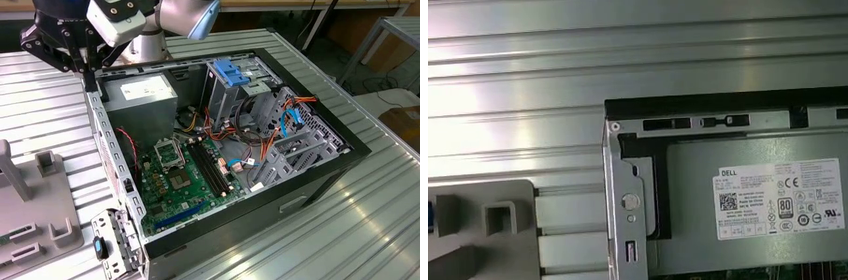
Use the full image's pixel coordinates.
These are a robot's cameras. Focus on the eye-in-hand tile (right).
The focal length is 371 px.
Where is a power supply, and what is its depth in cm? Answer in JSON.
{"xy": [760, 198], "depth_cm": 21.7}
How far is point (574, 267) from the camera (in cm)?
36.8
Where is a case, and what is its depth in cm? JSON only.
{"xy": [626, 198], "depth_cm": 20.2}
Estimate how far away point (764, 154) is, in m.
0.217
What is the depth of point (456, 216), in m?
0.360
